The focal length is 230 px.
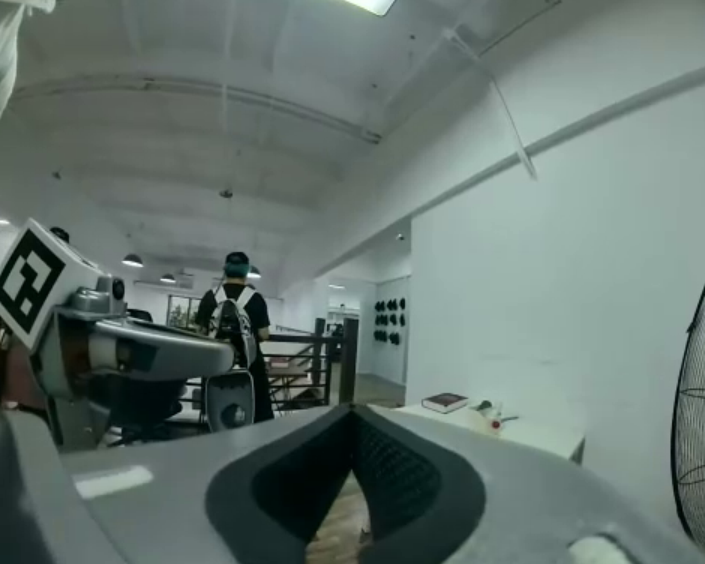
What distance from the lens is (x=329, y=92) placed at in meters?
1.829

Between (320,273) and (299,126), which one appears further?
(320,273)

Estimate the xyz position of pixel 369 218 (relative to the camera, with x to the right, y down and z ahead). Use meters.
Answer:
(0.185, -0.692, 2.419)

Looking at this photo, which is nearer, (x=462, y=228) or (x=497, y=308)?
(x=497, y=308)

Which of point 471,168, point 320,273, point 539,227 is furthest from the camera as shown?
point 320,273

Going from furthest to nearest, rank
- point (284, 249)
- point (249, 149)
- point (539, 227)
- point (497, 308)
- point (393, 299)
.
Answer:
point (284, 249) > point (393, 299) > point (249, 149) > point (497, 308) > point (539, 227)

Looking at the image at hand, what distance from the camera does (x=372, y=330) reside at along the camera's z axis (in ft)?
17.578

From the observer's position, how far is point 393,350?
4623 millimetres

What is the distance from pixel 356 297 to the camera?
5460mm

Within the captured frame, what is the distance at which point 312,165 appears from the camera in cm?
318.4

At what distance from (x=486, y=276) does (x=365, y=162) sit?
2.250m

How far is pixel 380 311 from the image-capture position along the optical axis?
206.02 inches

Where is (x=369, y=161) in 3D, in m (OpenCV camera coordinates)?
(0.209, -1.486, 2.628)

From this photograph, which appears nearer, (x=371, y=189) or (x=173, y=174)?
(x=371, y=189)

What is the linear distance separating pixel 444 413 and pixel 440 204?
1.360 m

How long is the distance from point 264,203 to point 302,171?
1.216m

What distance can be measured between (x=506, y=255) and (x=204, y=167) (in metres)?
4.055

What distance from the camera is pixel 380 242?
2466mm

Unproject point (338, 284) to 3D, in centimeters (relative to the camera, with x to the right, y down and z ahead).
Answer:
(-34.1, 5.1, 538.8)

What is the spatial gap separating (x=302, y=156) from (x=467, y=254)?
2730mm

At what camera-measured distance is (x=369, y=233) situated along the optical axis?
237.2 centimetres

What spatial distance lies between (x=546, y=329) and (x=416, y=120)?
79.38 inches

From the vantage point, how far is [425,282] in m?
1.607
